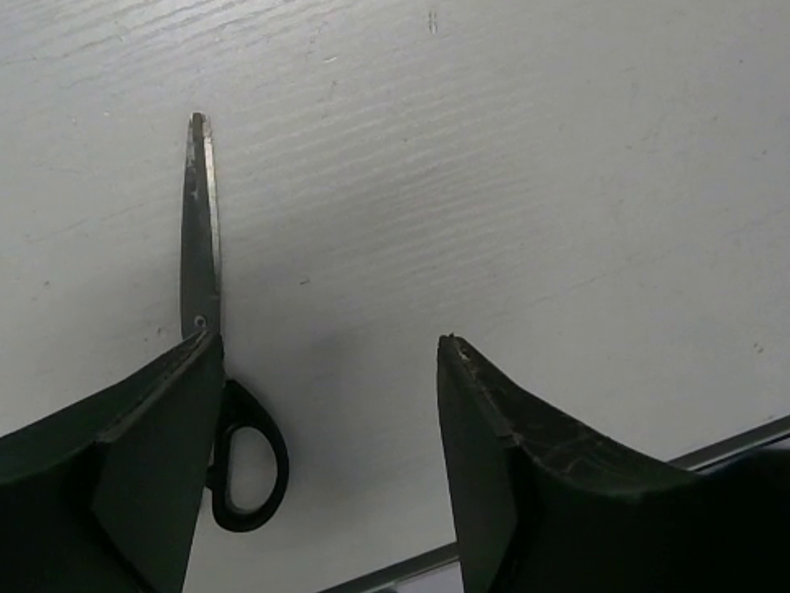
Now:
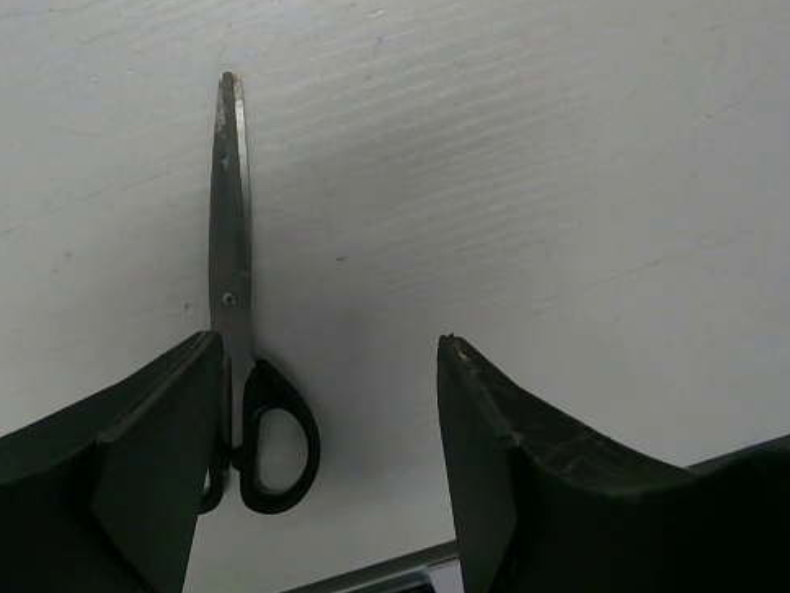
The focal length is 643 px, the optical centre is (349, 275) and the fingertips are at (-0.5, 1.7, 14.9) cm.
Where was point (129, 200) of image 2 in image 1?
[106, 231]
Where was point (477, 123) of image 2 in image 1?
[424, 155]
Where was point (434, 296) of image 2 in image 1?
[393, 316]
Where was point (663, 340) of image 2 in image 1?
[604, 352]
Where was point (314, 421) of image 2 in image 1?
[283, 440]
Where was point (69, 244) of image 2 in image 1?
[48, 273]
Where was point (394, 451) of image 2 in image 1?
[359, 469]
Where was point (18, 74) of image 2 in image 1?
[4, 116]
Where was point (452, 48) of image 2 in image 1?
[399, 89]
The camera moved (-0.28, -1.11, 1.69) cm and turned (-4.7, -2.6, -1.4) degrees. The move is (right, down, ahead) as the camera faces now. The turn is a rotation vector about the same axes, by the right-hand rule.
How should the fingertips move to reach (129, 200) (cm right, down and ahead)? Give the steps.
In image 1: (106, 231)
Lens distortion: small
Without the rotation = (106, 231) rotated by (4.7, 2.6, 1.4) degrees = (139, 173)
Shift in y = 173 - 200 = -27 px
Pixels from centre = 173 - 275 = -102 px
Depth = (focal length * move down - pixels from centre * move ahead) / shift = (643 * (-1.11) - (-102) * 1.69) / (-27) = (-713.73 - (-172.38)) / (-27) = -541.35 / (-27) = 20.1 cm
Right of the camera = (x - centre x) * depth / focal length = (129 - 349) * 20.1 / 643 = -6.9 cm
Down from the camera = (y - centre y) * depth / focal length = (200 - 275) * 20.1 / 643 = -2.3 cm
Offset = (right, down, depth) - fingertips = (-6.9, -2.3, 20.1) - (-0.5, 1.7, 14.9) = (-6.4, -4.0, 5.2) cm
Is that point where the fingertips would close? no
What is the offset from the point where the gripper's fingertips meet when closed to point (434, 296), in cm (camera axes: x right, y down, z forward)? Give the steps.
In image 1: (393, 316)
Lens distortion: small
Without the rotation = (393, 316) rotated by (4.7, 2.6, 1.4) degrees = (422, 265)
Shift in y = 265 - 296 = -31 px
Pixels from centre = 265 - 275 = -10 px
Depth = (focal length * move down - pixels from centre * move ahead) / shift = (643 * (-1.11) - (-10) * 1.69) / (-31) = (-713.73 - (-16.9)) / (-31) = -696.83 / (-31) = 22.5 cm
Right of the camera = (x - centre x) * depth / focal length = (434 - 349) * 22.5 / 643 = 3.0 cm
Down from the camera = (y - centre y) * depth / focal length = (296 - 275) * 22.5 / 643 = 0.7 cm
Offset = (right, down, depth) - fingertips = (3.0, 0.7, 22.5) - (-0.5, 1.7, 14.9) = (3.5, -1.0, 7.6) cm
Is that point where the fingertips would close? no
